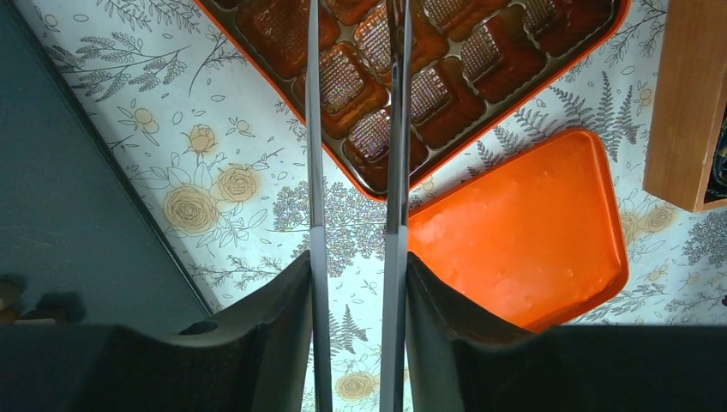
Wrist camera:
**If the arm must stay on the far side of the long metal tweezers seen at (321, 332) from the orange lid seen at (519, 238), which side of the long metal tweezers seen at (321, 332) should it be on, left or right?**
left

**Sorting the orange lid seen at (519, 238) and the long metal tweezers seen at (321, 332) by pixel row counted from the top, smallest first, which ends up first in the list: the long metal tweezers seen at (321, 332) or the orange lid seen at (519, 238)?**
the orange lid

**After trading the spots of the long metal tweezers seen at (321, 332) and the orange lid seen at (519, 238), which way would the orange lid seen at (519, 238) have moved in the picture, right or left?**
left

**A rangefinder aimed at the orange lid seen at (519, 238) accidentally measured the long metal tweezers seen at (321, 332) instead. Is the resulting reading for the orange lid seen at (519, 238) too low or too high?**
too low

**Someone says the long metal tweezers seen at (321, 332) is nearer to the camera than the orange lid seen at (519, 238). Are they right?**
yes

